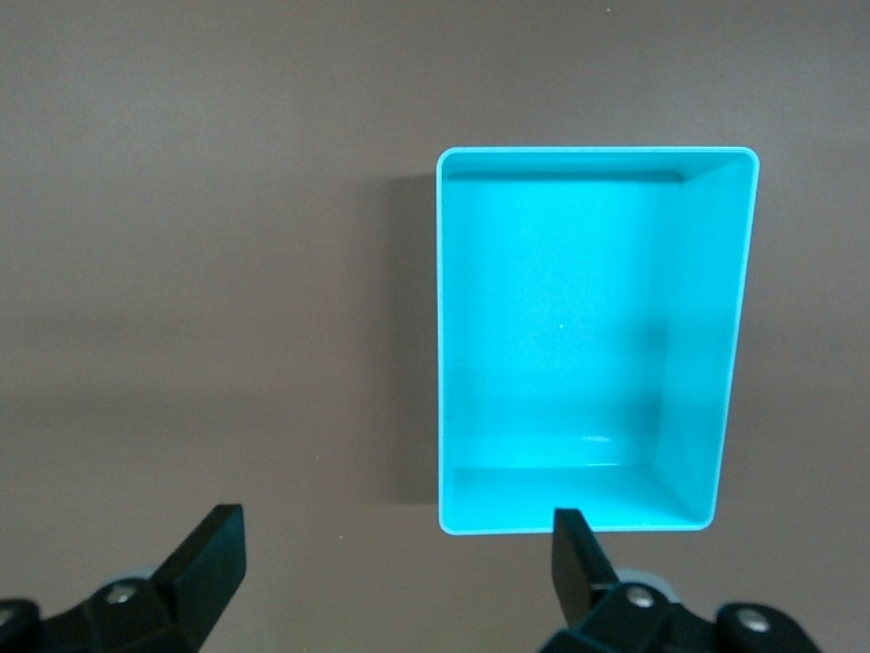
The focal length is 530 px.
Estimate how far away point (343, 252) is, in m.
0.493
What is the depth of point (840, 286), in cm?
50.4
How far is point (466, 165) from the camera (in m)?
0.436
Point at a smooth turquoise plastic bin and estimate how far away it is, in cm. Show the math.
Position in the image: (593, 261)
Edges: (439, 340), (736, 340)
Span in pixels = 736 - 439 = 297 px
True span ≈ 25.4 cm
Depth = focal length * true span / span in pixels = 530 * 25.4 / 297 = 45.3 cm
